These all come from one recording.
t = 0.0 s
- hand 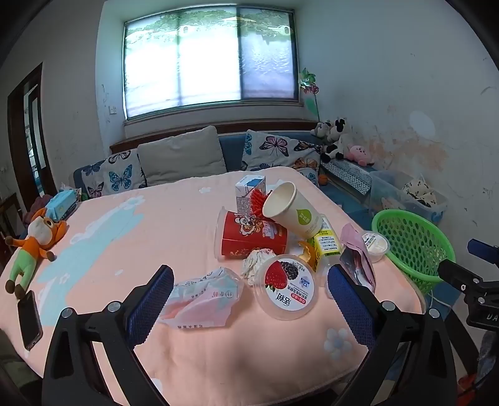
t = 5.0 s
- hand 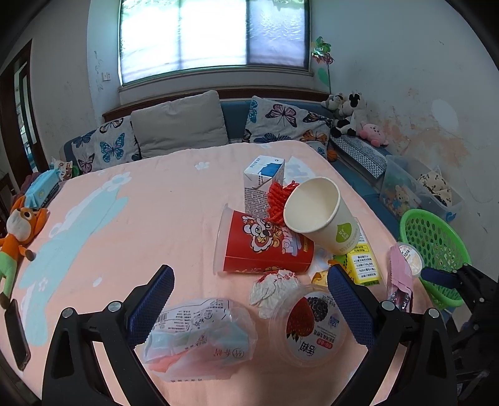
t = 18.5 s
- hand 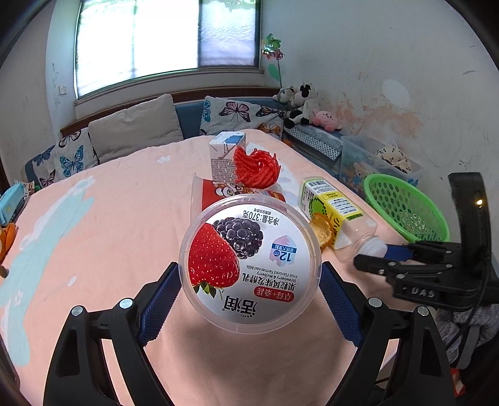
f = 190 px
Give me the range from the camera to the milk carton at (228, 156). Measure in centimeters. 25.3 centimeters
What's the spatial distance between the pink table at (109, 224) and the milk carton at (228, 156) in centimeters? 23.5 centimeters
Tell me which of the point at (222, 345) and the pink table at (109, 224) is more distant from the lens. the pink table at (109, 224)
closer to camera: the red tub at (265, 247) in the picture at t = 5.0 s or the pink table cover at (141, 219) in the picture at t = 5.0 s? the red tub
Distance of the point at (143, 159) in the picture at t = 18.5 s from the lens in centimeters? 47.2 centimeters
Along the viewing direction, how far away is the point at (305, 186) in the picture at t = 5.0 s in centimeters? 21.1 centimeters
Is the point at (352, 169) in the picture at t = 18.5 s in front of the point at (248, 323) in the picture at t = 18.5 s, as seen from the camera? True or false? false
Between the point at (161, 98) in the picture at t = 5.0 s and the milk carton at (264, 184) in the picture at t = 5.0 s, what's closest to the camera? the milk carton at (264, 184) in the picture at t = 5.0 s
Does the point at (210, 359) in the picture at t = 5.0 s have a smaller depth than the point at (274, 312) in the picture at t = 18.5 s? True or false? false
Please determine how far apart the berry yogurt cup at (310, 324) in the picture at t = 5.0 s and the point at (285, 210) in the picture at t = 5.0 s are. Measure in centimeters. 12.4 centimeters
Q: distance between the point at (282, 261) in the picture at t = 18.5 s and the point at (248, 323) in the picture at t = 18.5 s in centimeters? 4.4 centimeters
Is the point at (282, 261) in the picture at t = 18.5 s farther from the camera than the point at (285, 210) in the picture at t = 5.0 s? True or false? false
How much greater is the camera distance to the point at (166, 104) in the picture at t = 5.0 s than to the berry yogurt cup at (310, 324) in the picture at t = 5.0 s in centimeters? 84.8 centimeters
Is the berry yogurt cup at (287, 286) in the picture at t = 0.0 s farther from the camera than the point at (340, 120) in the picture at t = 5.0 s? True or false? false
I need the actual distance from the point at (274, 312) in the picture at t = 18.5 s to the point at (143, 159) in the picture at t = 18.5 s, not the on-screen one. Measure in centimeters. 52.9 centimeters
